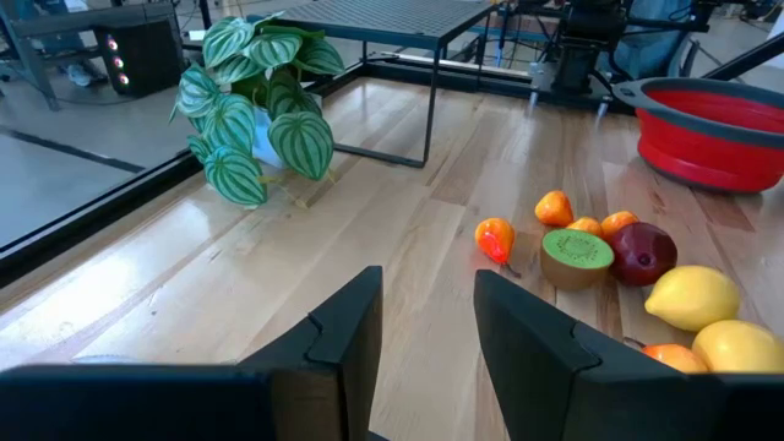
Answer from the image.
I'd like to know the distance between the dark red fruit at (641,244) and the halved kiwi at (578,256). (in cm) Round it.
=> 5cm.
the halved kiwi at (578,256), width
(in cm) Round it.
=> 5cm.
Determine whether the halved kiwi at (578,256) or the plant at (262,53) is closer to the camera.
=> The halved kiwi.
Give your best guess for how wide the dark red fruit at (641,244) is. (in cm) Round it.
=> 5cm.
